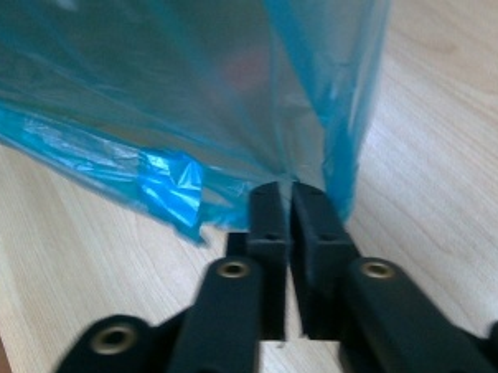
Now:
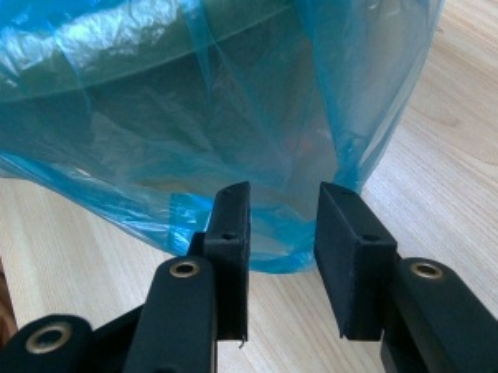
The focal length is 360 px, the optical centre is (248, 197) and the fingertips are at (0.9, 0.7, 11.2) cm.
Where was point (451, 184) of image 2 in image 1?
[444, 118]
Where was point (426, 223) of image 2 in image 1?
[417, 162]
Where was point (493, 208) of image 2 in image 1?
[491, 142]
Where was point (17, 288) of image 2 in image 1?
out of view
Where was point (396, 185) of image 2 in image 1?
[385, 123]
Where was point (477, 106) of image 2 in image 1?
[475, 27]
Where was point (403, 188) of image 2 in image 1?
[392, 126]
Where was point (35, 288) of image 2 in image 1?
[2, 255]
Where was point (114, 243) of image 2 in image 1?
[82, 204]
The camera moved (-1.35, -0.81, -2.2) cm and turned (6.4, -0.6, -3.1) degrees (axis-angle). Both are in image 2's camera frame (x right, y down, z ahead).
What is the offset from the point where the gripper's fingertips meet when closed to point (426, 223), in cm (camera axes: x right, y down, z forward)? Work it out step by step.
In image 1: (417, 162)
Lens distortion: small
With the camera's turn undone = (417, 162) rotated by (-6.4, 0.6, 3.1) degrees = (422, 212)
Disparity in y = 212 − 223 = -11 px
Pixels from centre = 212 − 197 = 15 px
Depth = (focal length × move down − pixels from centre × move ahead) ÷ disparity = (360 × (-0.81) − 15 × (-2.2)) ÷ (-11) = (-291.6 − (-33)) ÷ (-11) = -258.6 ÷ (-11) = 23.5 cm
Right of the camera = (x − centre x) × depth ÷ focal length = (426 − 248) × 23.5 ÷ 360 = 11.6 cm
Down from the camera = (y − centre y) × depth ÷ focal length = (223 − 197) × 23.5 ÷ 360 = 1.7 cm
Offset = (right, down, depth) − fingertips = (11.6, 1.7, 23.5) − (0.9, 0.7, 11.2) = (10.7, 1.0, 12.3) cm
Between the fingers? no
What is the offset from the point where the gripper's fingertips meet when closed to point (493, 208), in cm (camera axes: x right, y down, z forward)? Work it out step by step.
In image 1: (491, 142)
Lens distortion: small, but the shift is too small to rely on once the turn is undone
Depth ≈ 22.5 cm
Right of the camera ≈ 15.5 cm
Down from the camera ≈ 0.7 cm
Offset = (right, down, depth) − fingertips = (15.5, 0.7, 22.5) − (0.9, 0.7, 11.2) = (14.6, 0.0, 11.3) cm
Between the fingers? no
